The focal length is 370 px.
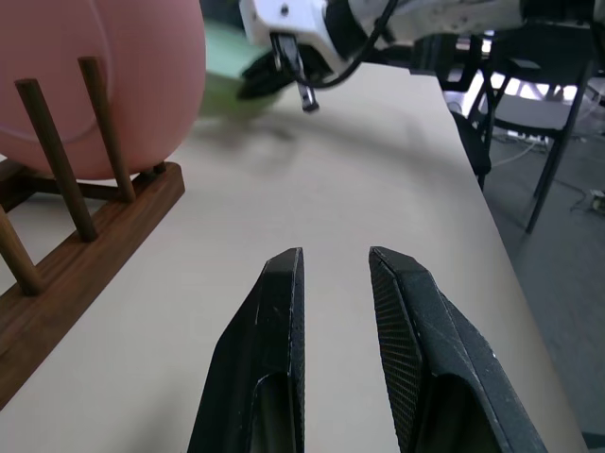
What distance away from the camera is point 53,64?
0.608 feet

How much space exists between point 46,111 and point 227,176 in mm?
146

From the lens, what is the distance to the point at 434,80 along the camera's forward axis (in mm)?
531

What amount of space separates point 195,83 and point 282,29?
12.2 centimetres

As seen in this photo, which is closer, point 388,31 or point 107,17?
point 107,17

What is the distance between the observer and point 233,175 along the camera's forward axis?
291 mm

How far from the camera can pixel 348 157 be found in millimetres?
321

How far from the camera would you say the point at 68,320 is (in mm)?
169

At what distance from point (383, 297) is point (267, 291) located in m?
0.028

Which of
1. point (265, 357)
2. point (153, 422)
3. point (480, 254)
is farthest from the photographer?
point (480, 254)

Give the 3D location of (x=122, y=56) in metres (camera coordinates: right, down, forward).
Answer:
(-0.087, -0.084, 0.178)

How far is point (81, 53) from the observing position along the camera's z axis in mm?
179

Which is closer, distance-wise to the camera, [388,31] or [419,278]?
[419,278]

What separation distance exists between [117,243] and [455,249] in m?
0.196

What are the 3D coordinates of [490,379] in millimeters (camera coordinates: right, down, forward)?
(30, 24, 59)

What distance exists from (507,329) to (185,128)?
20.8 cm

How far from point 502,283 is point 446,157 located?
0.511ft

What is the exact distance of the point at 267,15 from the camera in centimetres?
27.9

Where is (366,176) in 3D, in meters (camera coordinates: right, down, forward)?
(0.051, -0.042, 0.298)

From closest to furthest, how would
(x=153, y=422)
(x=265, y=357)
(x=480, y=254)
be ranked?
1. (x=265, y=357)
2. (x=153, y=422)
3. (x=480, y=254)

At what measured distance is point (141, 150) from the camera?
21.7 centimetres

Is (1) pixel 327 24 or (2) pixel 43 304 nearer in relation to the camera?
(2) pixel 43 304

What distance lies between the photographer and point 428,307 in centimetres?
6.9
